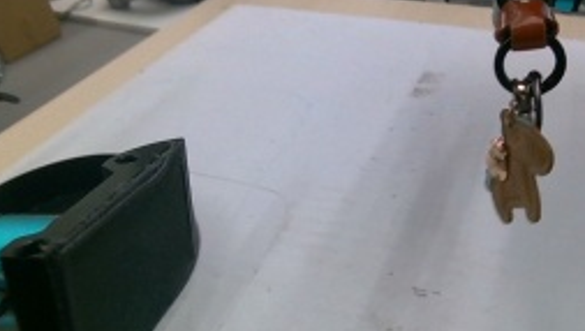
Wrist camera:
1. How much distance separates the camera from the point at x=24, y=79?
That's 2.042m.
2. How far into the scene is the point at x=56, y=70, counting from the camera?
2.077m or so.
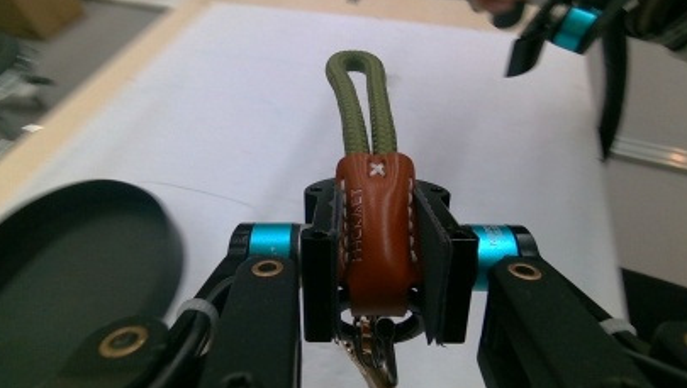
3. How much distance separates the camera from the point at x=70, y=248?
That's 0.293m.
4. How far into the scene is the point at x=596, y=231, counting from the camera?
0.286m or so.
